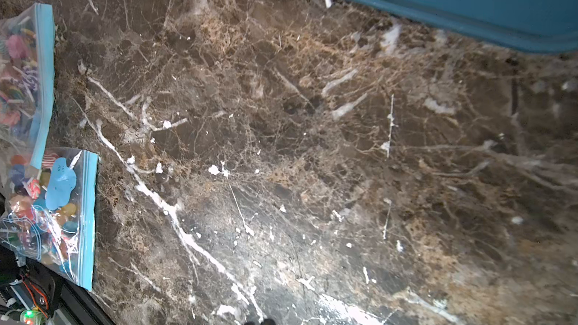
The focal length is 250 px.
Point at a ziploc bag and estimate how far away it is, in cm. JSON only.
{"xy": [45, 227], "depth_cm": 29.8}
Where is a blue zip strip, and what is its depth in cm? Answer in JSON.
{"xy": [43, 8], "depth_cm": 25.1}
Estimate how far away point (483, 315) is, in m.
0.139
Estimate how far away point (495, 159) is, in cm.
13.0
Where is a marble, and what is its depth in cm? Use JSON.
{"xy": [353, 169], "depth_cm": 16.1}
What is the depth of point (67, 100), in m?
0.290
